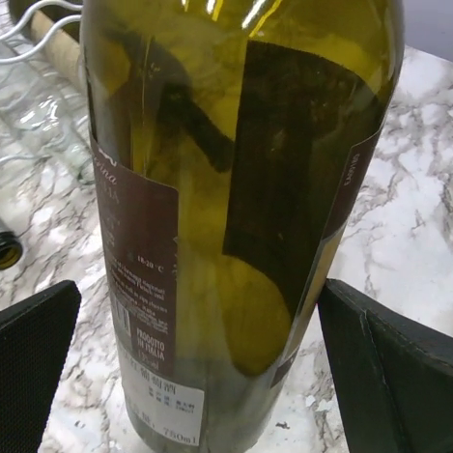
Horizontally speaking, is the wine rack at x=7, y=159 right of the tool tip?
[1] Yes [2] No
[2] No
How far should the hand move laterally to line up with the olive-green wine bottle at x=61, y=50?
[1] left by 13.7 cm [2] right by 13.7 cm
[1] left by 13.7 cm
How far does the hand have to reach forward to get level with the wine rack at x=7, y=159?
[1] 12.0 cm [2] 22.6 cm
[2] 22.6 cm
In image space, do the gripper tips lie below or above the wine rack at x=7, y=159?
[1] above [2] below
[2] below
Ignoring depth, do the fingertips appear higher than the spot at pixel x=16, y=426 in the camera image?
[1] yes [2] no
[1] yes
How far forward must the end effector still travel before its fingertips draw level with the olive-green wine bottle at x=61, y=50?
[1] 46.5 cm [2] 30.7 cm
[2] 30.7 cm
